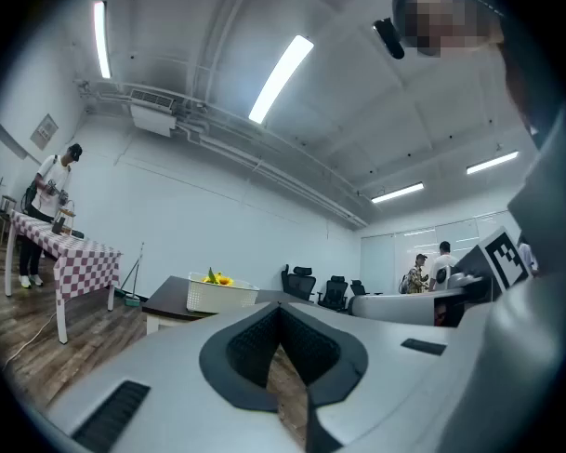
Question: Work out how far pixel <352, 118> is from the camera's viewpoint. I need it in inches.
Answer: 83.0 inches

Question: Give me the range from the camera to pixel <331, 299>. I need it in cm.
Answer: 289.8 centimeters

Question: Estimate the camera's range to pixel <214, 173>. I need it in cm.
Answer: 241.0 centimeters

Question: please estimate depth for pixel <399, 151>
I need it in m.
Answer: 2.383 meters

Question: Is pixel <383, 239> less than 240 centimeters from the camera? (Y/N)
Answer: N

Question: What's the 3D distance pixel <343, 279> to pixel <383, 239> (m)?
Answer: 1.729 meters

